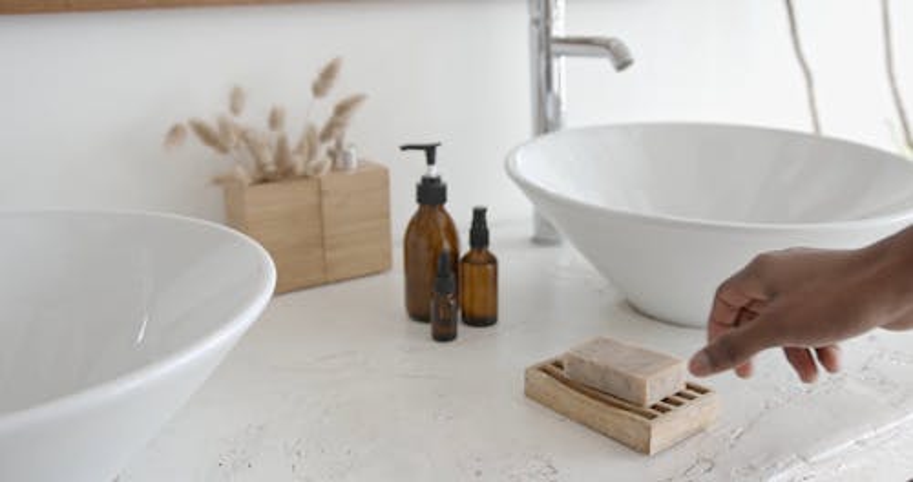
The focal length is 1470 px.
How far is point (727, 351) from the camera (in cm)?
100.5
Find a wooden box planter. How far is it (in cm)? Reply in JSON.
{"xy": [318, 225], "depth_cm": 143.8}
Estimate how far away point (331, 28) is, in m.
1.524
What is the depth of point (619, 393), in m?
1.176
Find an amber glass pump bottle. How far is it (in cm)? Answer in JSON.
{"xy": [428, 238], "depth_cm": 136.2}
